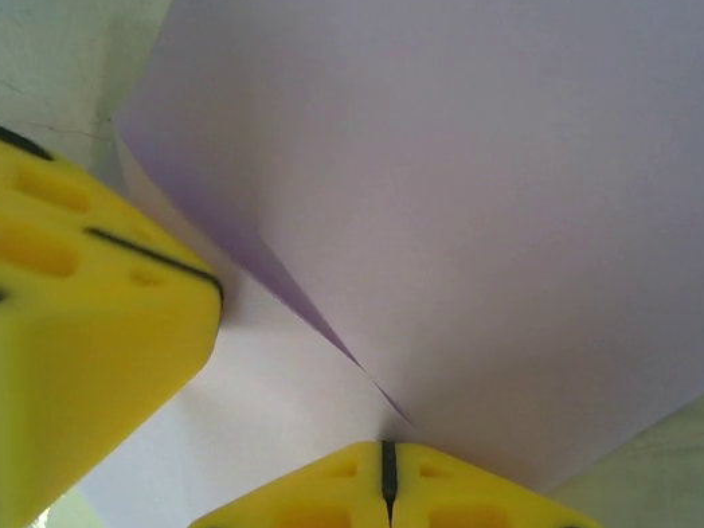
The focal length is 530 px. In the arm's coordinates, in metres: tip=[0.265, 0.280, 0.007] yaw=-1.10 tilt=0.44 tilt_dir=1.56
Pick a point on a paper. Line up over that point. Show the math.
Paper: pixel (528, 171)
Going straight down, the gripper lands at: (393, 470)
Gap right in the image ≈ 0.021 m
Gap up in the image ≈ 0.053 m
Image right, in the arm's axes = (cos(yaw), sin(yaw)) = (cos(-1.10), sin(-1.10)) = (0.454, -0.891)
Image up, in the arm's axes = (-sin(yaw), cos(yaw)) = (0.891, 0.454)
Move = gap right · image right + gap up · image up = 0.021 · (0.454, -0.891) + 0.053 · (0.891, 0.454) = (0.057, 0.005) m
New position = tip + move = (0.265, 0.280) + (0.057, 0.005) = (0.322, 0.285) m
Length of the move = √(0.057² + 0.005²) = 0.057 m
Lined up already (within 0.02 m)? 0.057 ≥ 0.02, so no
